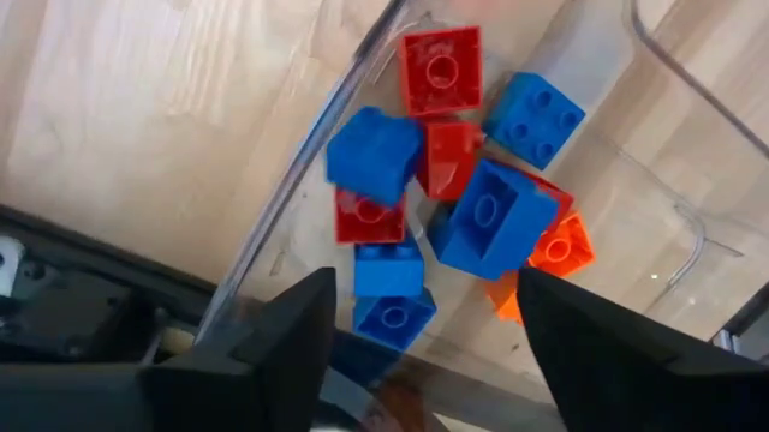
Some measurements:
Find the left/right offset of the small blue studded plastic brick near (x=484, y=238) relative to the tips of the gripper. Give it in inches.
1.1 inches right.

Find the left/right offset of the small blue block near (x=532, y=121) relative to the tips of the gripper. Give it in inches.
2.1 inches right.

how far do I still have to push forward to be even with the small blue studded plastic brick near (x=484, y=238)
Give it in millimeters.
48 millimeters.

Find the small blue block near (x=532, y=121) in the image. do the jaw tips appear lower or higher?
Lower.

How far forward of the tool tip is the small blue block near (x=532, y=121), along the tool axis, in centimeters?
8.1 centimeters.

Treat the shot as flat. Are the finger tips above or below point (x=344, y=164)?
Below.

